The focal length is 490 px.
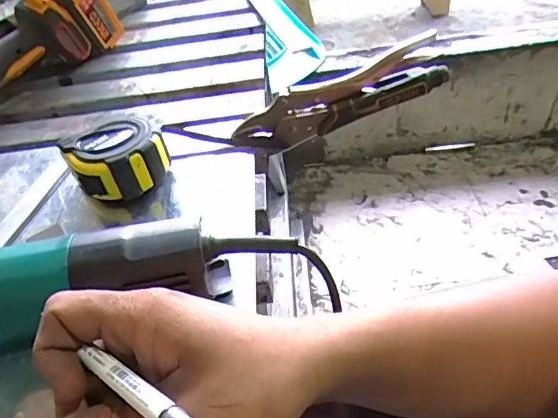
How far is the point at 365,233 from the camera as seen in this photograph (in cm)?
153.2

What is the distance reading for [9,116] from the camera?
0.593 m

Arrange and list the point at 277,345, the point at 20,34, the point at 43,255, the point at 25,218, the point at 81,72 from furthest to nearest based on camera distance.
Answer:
the point at 81,72
the point at 20,34
the point at 25,218
the point at 43,255
the point at 277,345

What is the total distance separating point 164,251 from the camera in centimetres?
30.8

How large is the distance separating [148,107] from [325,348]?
1.298 ft

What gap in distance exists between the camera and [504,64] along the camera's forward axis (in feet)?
4.407

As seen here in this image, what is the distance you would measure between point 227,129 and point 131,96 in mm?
144

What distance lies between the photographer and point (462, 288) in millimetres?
1346

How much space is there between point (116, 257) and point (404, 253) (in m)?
1.237

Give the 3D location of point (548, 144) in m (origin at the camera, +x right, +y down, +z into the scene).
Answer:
(0.858, -0.204, 1.561)

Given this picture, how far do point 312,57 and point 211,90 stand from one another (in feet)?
3.543

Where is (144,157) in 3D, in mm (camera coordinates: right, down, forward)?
(-113, -43, 411)

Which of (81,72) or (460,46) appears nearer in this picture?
(81,72)

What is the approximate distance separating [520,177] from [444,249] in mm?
366

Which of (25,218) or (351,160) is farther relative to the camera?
(351,160)

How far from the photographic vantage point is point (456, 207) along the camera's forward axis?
1.517 m

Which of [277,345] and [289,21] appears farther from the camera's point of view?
[289,21]

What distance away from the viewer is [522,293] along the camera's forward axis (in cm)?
128.0

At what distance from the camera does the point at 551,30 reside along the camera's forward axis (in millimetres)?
1345

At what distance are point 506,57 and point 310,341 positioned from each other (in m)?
1.348

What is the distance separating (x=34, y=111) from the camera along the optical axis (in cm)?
58.9

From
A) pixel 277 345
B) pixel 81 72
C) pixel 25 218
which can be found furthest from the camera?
pixel 81 72

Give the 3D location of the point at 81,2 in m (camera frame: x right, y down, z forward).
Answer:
(-0.240, -0.251, 0.595)
